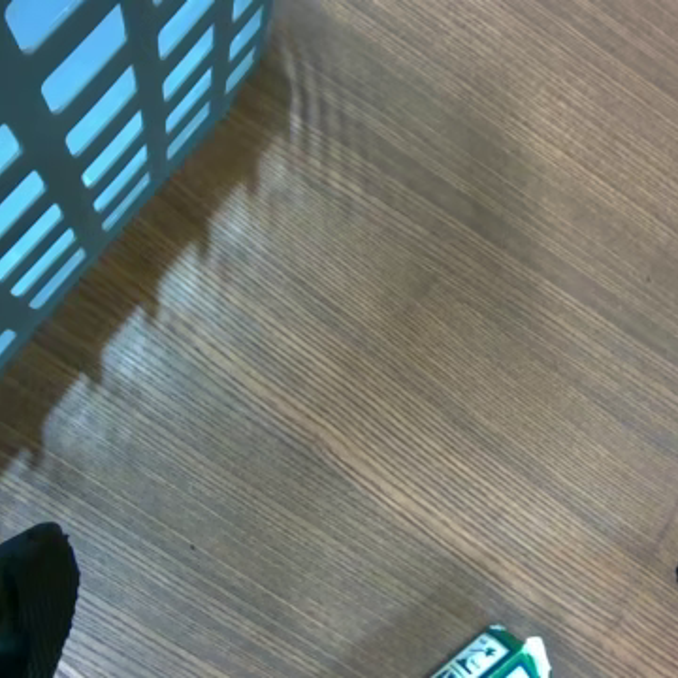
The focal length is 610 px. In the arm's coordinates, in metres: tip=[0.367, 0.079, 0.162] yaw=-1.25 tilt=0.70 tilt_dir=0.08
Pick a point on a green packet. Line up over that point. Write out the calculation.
Green packet: at (490, 650)
Spot straight below the gripper: (297, 505)
Error right in the image ≈ 0.078 m
Error up in the image ≈ -0.056 m
Image right, in the arm's axes = (cos(yaw), sin(yaw)) = (cos(-1.25), sin(-1.25)) = (0.315, -0.949)
Image up, in the arm's axes = (-sin(yaw), cos(yaw)) = (0.949, 0.315)
Move = error right × image right + error up × image up = 0.078 × (0.315, -0.949) + (-0.056) × (0.949, 0.315) = (-0.029, -0.092) m
New position = tip + move = (0.367, 0.079) + (-0.029, -0.092) = (0.338, -0.013) m
Length of the move = √((-0.029)² + (-0.092)²) = 0.096 m
Lined up to begin with (within 0.02 m)? 0.096 ≥ 0.02, so no
